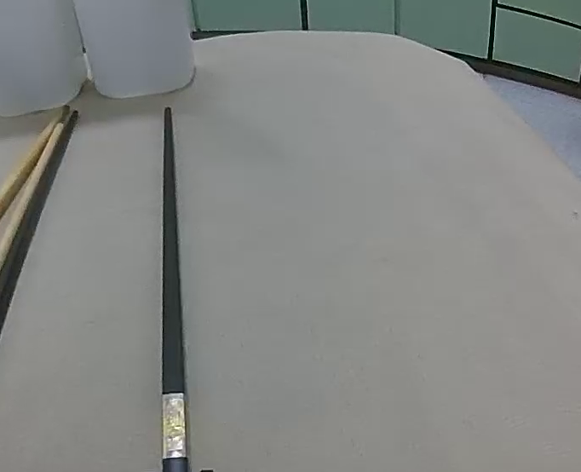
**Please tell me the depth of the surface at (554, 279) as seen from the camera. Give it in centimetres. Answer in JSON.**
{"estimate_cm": 17.4}

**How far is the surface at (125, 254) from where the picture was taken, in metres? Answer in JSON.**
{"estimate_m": 0.183}

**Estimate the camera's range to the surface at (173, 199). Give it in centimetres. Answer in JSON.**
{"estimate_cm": 20.7}

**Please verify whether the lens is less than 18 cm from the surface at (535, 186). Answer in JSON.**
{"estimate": false}

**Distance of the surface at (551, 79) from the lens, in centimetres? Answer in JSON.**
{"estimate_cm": 178.3}

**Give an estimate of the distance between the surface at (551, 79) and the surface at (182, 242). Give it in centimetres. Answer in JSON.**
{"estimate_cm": 201.9}

